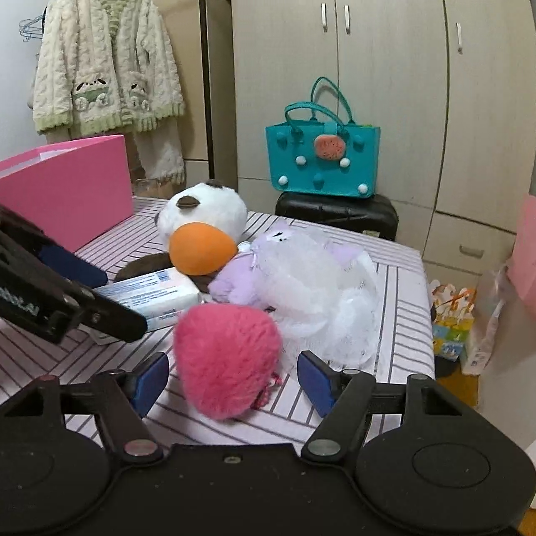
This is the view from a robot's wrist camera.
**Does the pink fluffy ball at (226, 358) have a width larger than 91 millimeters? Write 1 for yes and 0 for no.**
0

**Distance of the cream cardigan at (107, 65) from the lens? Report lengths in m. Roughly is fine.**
0.79 meters

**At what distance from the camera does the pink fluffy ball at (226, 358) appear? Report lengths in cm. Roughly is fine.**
13 centimeters

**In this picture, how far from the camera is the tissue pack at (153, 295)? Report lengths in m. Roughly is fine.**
0.21 meters

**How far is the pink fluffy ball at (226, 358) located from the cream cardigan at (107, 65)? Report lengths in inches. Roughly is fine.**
43 inches

